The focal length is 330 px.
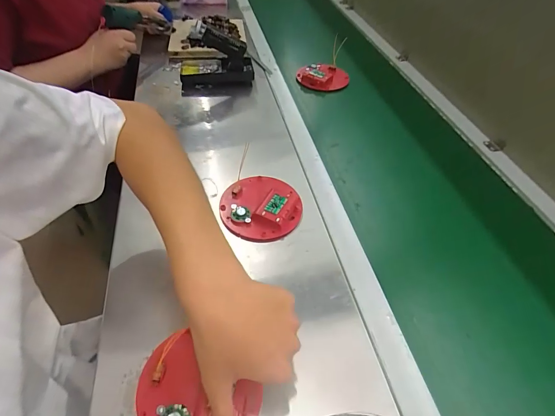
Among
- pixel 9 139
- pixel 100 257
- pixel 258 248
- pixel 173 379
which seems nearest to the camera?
pixel 9 139

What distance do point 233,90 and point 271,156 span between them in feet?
0.583

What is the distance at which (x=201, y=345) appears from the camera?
0.832 feet

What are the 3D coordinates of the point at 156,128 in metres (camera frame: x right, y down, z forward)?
(-0.125, -0.081, 0.330)

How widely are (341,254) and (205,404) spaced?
0.817 feet

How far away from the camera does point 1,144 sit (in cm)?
23.3

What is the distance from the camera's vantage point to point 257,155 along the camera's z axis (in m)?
0.717

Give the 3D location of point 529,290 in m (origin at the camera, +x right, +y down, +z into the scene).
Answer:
(0.610, 0.202, 0.833)

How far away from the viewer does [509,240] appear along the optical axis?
813 mm

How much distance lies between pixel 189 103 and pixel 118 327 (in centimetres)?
47.9

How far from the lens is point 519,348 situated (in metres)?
0.862

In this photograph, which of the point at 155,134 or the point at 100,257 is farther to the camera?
the point at 100,257

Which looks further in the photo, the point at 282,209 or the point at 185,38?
the point at 185,38

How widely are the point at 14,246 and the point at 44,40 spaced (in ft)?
1.940

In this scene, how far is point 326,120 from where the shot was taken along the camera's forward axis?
0.777 metres

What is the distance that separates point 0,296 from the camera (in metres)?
0.286

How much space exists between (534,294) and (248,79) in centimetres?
84.5

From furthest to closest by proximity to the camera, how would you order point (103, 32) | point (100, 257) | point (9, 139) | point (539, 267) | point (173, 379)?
1. point (100, 257)
2. point (539, 267)
3. point (103, 32)
4. point (173, 379)
5. point (9, 139)

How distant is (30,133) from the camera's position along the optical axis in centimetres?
24.6

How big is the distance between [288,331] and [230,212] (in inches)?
9.47

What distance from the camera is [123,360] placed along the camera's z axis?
22.97 inches

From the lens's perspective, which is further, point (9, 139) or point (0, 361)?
point (0, 361)

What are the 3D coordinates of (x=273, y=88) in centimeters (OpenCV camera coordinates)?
(-1.1, -27.1, 74.4)
